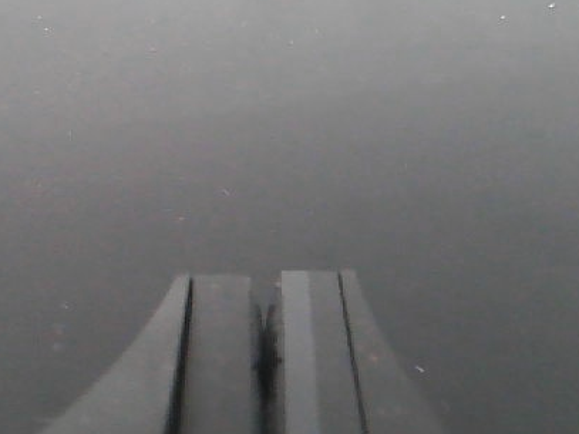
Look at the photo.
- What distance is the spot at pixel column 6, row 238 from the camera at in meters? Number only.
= 0.313
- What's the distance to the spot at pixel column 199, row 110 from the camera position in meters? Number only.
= 0.394
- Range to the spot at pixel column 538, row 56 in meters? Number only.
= 0.457
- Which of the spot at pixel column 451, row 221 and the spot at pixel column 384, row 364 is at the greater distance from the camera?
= spot at pixel column 451, row 221
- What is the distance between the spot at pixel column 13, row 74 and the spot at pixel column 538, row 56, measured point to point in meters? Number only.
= 0.334
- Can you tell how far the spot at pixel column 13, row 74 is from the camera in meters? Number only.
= 0.417
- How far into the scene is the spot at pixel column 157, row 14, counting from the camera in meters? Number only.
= 0.485
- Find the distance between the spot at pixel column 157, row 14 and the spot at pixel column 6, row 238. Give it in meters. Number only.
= 0.233
